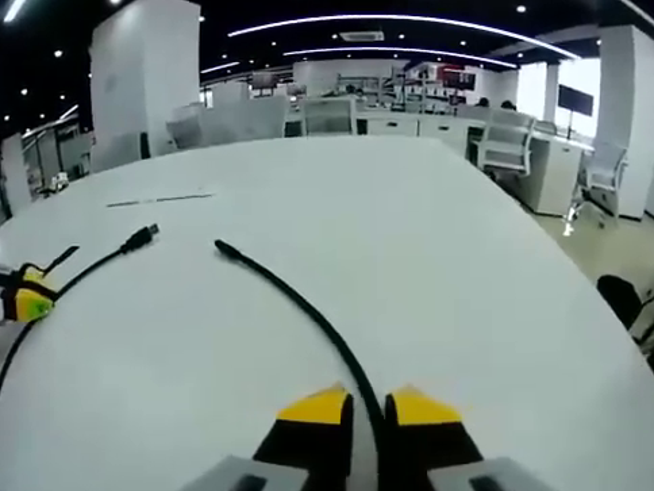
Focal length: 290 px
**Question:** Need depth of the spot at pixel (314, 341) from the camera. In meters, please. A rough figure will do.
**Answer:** Roughly 0.16 m from the viewpoint.

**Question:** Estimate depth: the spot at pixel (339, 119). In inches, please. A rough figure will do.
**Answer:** Maybe 81 in.

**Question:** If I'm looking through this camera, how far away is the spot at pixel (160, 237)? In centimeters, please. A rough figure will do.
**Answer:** Its depth is about 30 cm.

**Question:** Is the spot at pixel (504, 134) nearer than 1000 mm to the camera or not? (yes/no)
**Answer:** no

